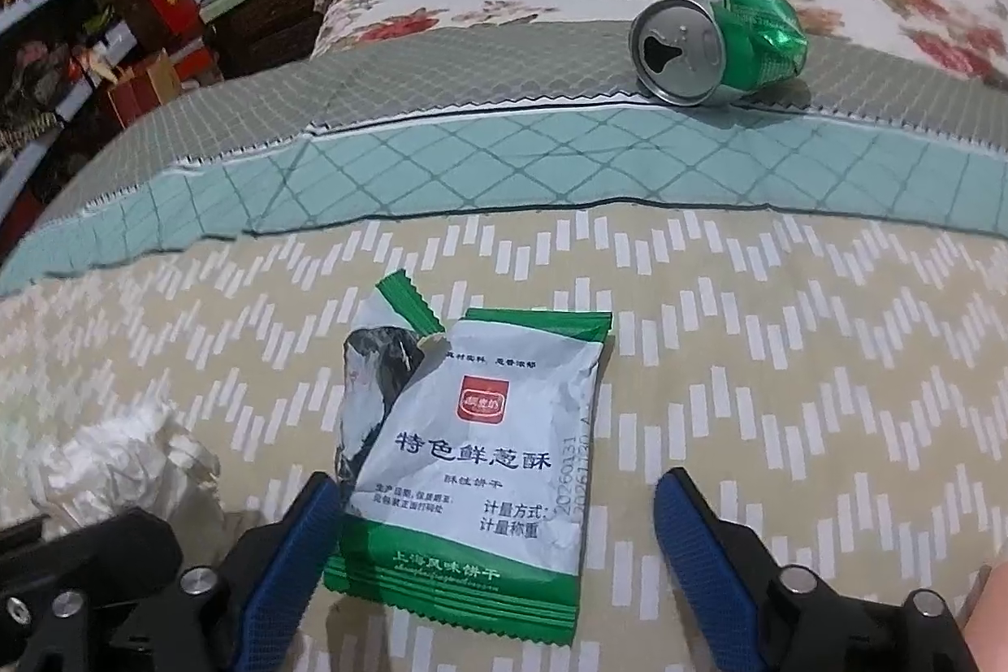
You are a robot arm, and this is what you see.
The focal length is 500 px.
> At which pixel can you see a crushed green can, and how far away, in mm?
(717, 47), 180 mm
